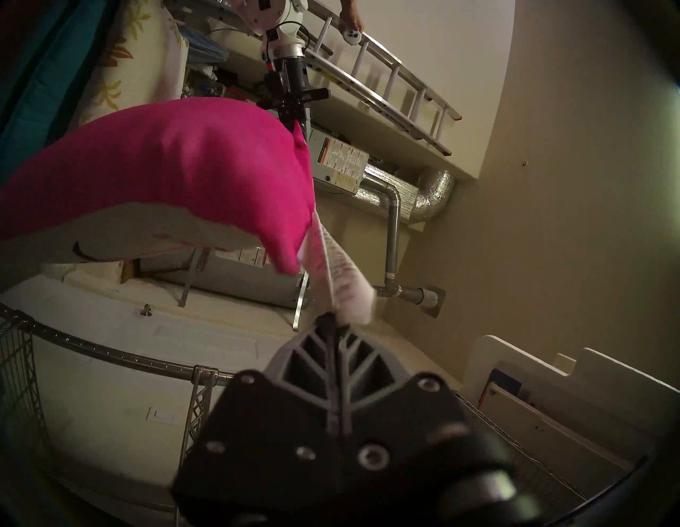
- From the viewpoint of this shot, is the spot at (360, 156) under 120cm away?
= no
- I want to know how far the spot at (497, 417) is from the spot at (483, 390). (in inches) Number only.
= 4.4
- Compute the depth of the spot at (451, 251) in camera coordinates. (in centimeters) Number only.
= 246.0
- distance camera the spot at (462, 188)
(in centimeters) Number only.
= 252.4
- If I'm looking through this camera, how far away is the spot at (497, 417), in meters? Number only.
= 0.536
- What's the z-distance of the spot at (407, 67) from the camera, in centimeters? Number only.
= 176.1
